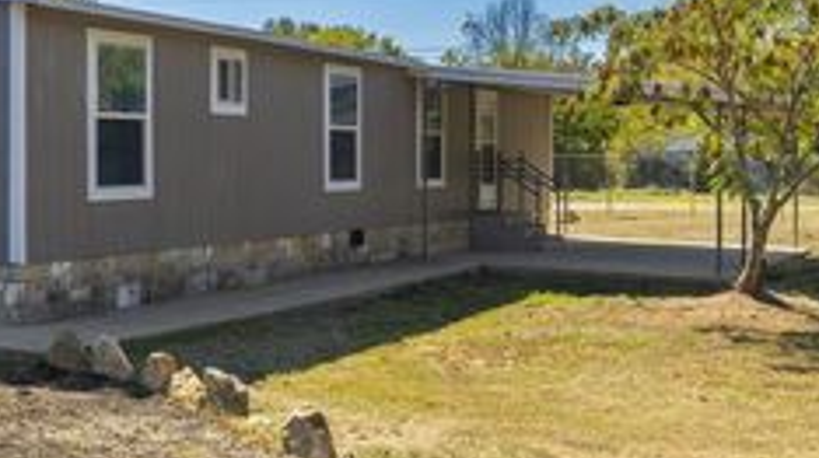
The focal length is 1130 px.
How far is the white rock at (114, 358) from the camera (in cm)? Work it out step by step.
Edges: (111, 334), (111, 381)
Actual size: about 28.4 cm
Size in pixels = 381 - 334 = 47 px
Distance from the camera = focal length * actual size / size in pixels = 1130 * 28.4 / 47 = 682.8 cm
